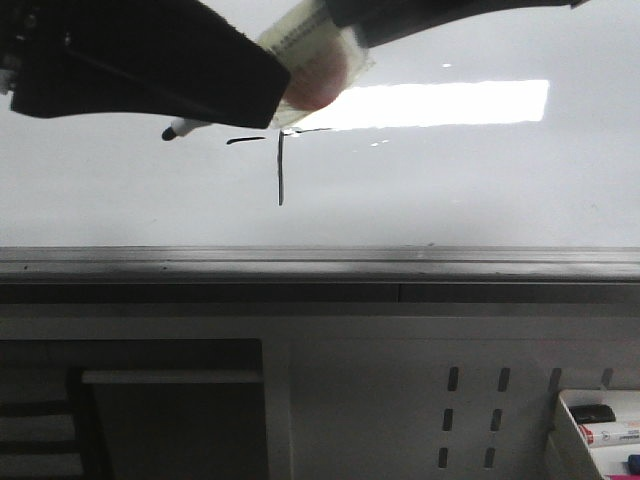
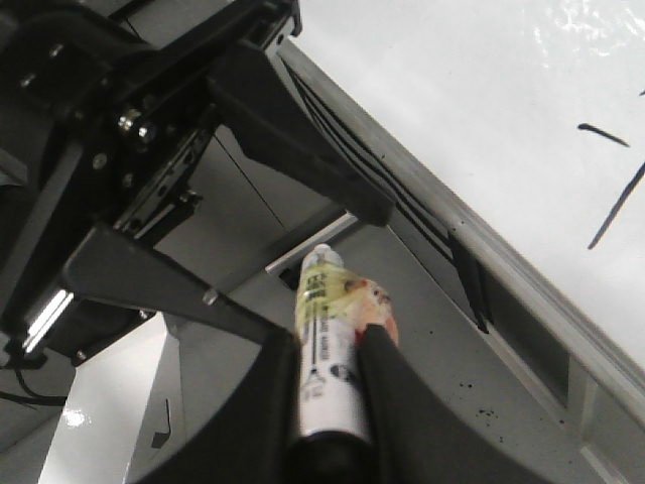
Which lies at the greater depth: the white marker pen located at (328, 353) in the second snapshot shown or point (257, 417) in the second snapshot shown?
white marker pen located at (328, 353) in the second snapshot shown
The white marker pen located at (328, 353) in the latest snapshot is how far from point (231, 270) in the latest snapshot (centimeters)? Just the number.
138.1
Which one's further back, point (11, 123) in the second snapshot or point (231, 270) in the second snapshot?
point (231, 270) in the second snapshot
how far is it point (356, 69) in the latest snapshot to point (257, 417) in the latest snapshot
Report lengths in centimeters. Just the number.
34.8
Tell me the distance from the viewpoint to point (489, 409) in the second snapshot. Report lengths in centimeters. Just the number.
106.2
